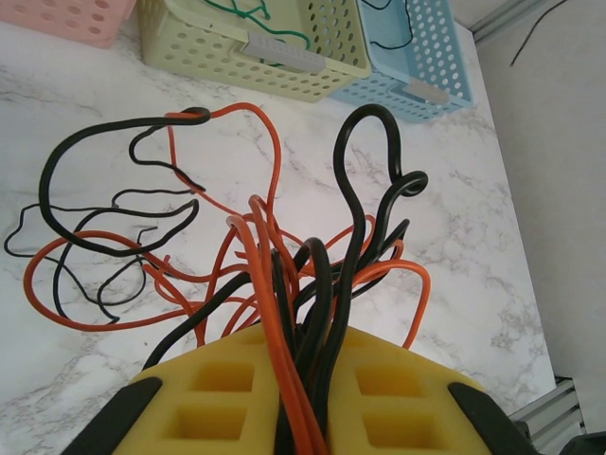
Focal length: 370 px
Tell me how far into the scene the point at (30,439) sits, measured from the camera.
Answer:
22.0 cm
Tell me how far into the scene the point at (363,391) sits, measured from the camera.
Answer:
6.9 cm
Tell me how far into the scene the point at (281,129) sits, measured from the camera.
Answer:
39.4 cm
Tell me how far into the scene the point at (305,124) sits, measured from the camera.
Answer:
41.6 cm
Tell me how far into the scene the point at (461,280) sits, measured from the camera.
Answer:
52.8 cm
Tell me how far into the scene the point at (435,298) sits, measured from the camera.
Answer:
48.2 cm
